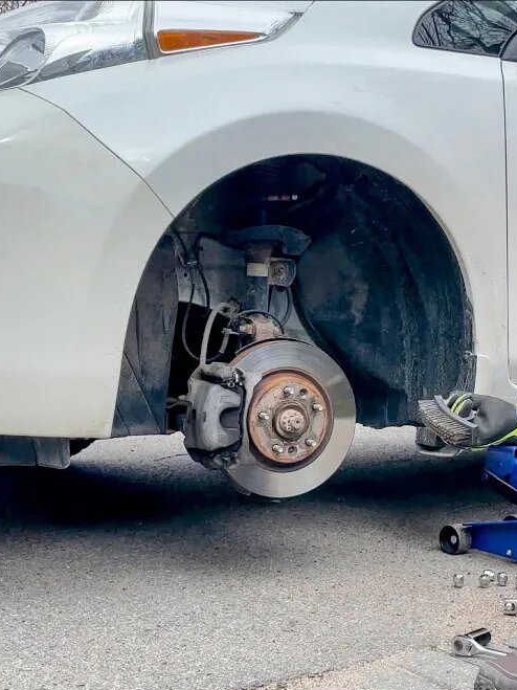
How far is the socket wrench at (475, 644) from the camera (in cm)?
209.8
